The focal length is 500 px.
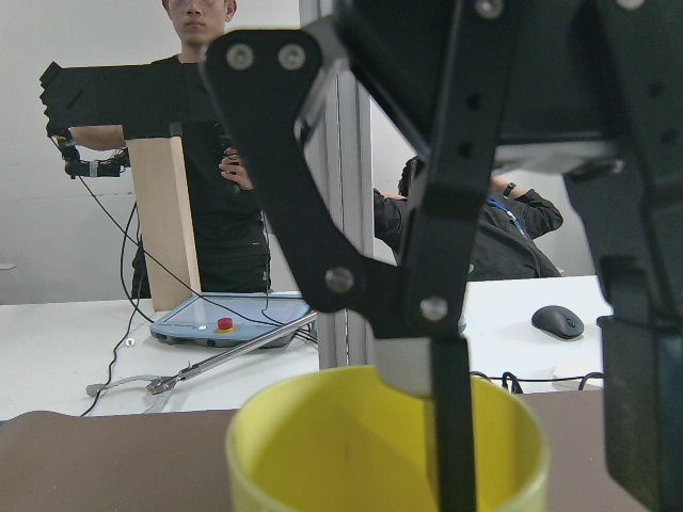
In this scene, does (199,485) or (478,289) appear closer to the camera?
(199,485)

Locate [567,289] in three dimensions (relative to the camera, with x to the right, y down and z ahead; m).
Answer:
(0.536, 0.073, 1.181)

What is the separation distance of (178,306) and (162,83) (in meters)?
0.475

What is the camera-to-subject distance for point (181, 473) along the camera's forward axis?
0.470 m

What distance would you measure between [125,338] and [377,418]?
0.987 meters

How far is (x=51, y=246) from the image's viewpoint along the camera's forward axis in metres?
2.382

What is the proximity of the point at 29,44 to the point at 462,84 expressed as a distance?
2649 mm

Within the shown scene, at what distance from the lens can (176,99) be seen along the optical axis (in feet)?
3.435

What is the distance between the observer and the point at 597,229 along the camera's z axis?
13.3 cm

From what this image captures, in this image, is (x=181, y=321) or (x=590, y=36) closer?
(x=590, y=36)

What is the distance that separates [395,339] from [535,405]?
495 mm

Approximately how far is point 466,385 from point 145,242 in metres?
1.118

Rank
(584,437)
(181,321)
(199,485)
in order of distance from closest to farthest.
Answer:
(199,485) < (584,437) < (181,321)

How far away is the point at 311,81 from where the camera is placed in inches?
4.62

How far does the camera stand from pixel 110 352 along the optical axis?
96.4 centimetres

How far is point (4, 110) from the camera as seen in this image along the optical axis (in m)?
2.230

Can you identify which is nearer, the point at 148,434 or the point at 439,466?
the point at 439,466

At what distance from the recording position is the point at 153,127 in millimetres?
1060

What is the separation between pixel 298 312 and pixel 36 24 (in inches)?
79.24

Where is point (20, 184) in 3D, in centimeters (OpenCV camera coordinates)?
(-149.7, -34.9, 230.7)

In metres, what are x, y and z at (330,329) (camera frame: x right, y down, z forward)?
(-0.012, 0.073, 0.517)

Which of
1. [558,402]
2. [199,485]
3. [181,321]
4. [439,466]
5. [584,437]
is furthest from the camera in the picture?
[181,321]

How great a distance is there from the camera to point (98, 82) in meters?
1.030
